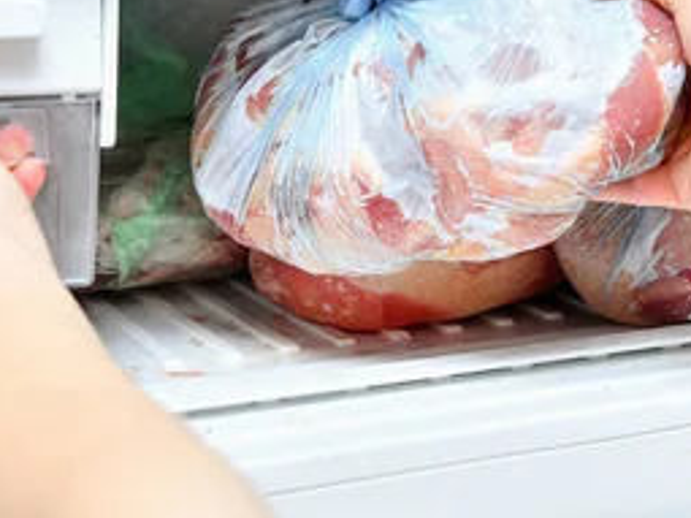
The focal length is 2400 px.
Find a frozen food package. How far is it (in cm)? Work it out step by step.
Position in the image: (432, 98)
Edge pixels: (199, 174), (670, 23)
Span in the image = sqrt((670 - 199)**2 + (174 - 23)**2) = 495 px
True span ~ 23.3 cm
Depth = focal length * true span / span in the image = 2400 * 23.3 / 495 = 113.0 cm
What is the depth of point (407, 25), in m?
1.141
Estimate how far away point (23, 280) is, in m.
0.914
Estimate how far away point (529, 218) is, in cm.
112.7
